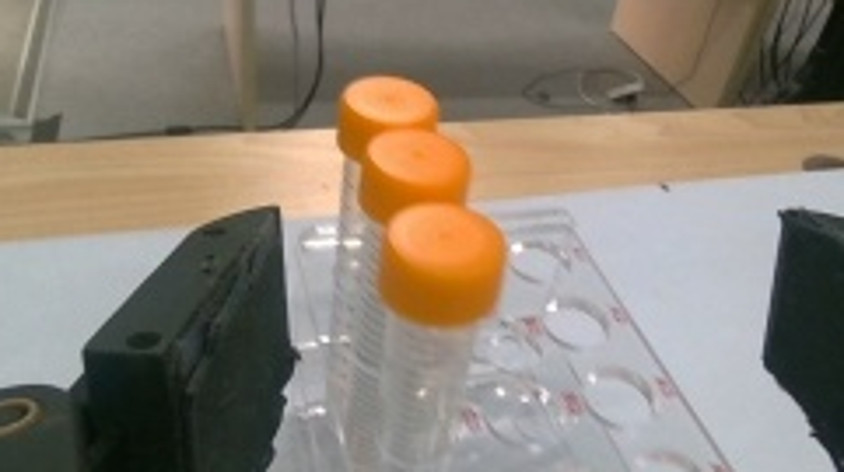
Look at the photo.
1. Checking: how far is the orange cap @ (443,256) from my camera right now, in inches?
4.8in
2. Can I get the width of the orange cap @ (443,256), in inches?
0.8in
